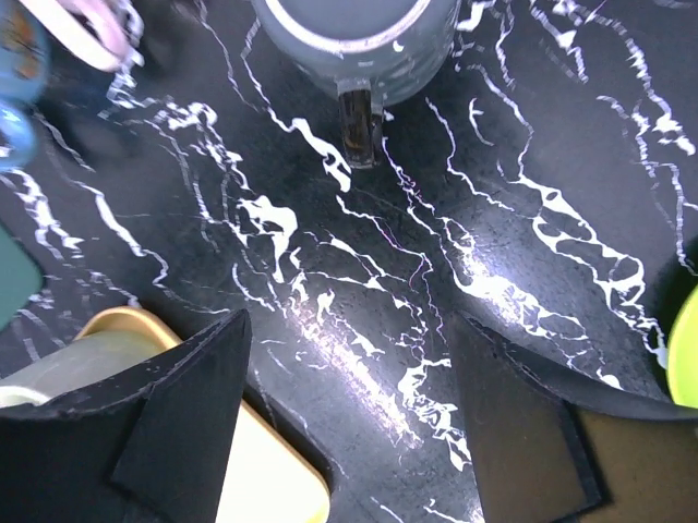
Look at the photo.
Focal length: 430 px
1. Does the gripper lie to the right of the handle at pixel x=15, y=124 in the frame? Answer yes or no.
yes
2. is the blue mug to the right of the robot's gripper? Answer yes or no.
no
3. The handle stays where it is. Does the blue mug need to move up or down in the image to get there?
down
